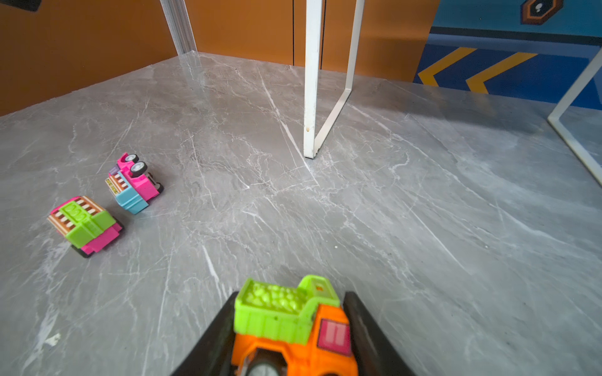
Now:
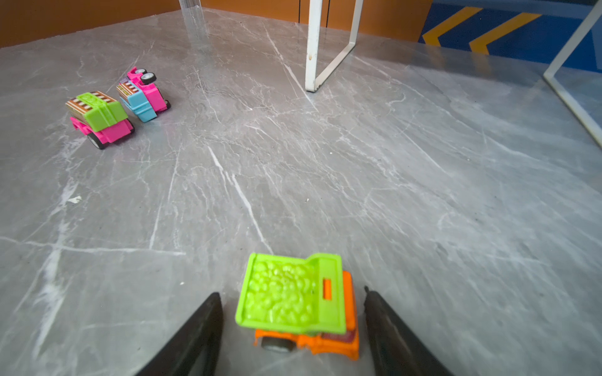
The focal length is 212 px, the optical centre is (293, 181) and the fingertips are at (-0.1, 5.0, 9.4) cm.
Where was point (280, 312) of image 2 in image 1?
out of view
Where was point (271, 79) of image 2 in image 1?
[268, 142]
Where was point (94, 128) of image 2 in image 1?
[77, 245]
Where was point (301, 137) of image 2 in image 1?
[302, 224]
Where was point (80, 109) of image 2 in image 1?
[61, 228]
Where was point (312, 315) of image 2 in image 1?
out of view
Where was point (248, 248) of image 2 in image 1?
out of view
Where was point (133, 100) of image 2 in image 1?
[122, 198]
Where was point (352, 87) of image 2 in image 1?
[353, 149]
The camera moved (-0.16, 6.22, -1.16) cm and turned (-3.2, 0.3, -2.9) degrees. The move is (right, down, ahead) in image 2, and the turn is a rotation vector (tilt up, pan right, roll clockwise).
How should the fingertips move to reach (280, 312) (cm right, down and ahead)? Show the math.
Match in image 1: out of view, so can't triangulate
Depth ≈ 7.7 cm
Right of the camera ≈ -0.5 cm
Down from the camera ≈ 4.5 cm
From the fingertips = (right, down, depth) − fingertips = (-0.5, 4.5, 7.7) − (-0.1, 5.0, 9.4) = (-0.4, -0.5, -1.7) cm
Would the fingertips close on that exact spot? maybe
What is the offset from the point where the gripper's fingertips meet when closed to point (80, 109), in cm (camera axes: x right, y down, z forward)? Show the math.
Match in image 1: (61, 228)
Lens distortion: small
Without the rotation = (61, 228) rotated by (3.2, -0.3, 2.9) degrees = (59, 204)
Shift in y = 204 − 109 = 95 px
Pixels from centre = 204 − 181 = 23 px
Depth = (focal length × move down − pixels from centre × move ahead) ÷ shift = (212 × 6.22 − 23 × (-1.16)) ÷ 95 = (1318.64 − (-26.68)) ÷ 95 = 1345.32 ÷ 95 = 14.2 cm
Right of the camera ≈ -14.4 cm
Down from the camera ≈ -4.5 cm
From the fingertips = (right, down, depth) − fingertips = (-14.4, -4.5, 14.2) − (-0.1, 5.0, 9.4) = (-14.3, -9.5, 4.8) cm
Would the fingertips close on that exact spot? no
